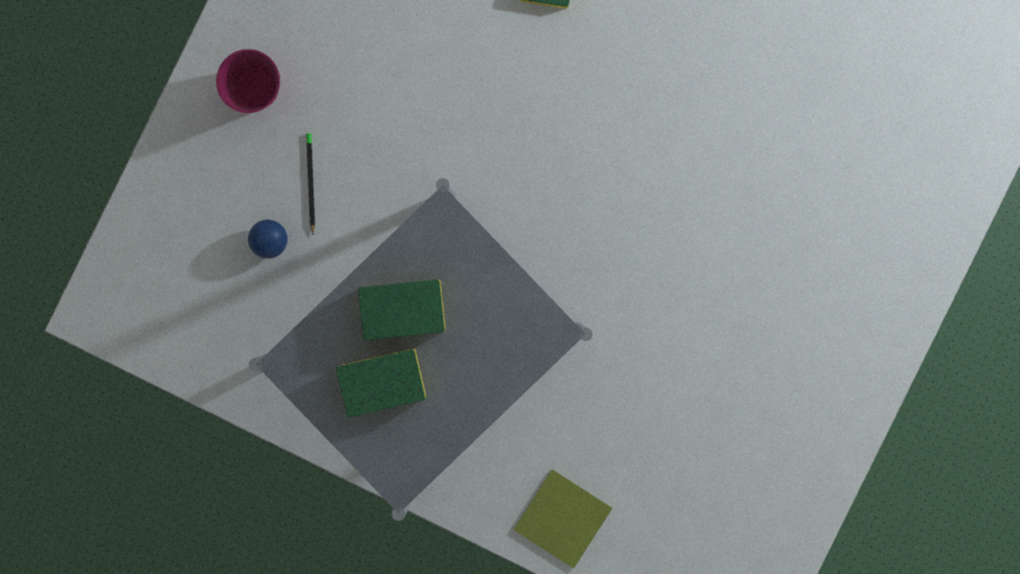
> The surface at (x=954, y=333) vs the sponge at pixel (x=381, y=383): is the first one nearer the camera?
No
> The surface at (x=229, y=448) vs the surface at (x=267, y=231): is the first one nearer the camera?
No
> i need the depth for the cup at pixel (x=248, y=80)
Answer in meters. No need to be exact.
Approx. 2.6 m
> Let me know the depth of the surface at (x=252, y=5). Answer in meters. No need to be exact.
Approx. 2.6 m
